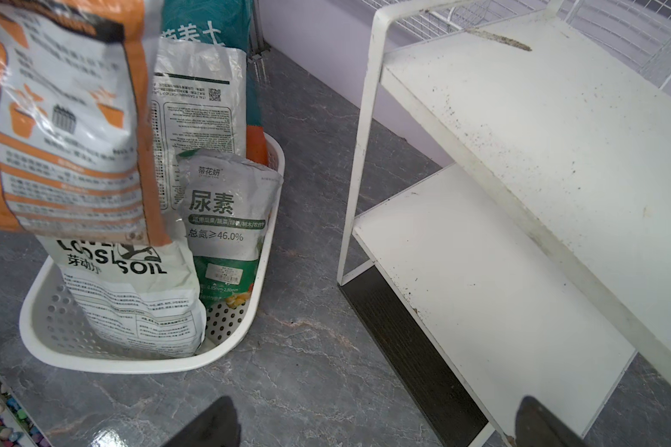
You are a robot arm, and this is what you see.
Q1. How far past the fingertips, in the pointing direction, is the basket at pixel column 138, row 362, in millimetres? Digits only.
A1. 155

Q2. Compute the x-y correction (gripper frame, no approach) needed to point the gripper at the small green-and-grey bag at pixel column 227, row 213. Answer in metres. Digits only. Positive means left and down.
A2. [0.171, 0.025]

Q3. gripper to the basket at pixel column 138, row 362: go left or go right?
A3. left

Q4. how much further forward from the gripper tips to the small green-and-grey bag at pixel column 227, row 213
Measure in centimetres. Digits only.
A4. 25.1

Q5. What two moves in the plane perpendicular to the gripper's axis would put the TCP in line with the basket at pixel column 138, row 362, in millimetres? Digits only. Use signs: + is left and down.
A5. [246, 142]

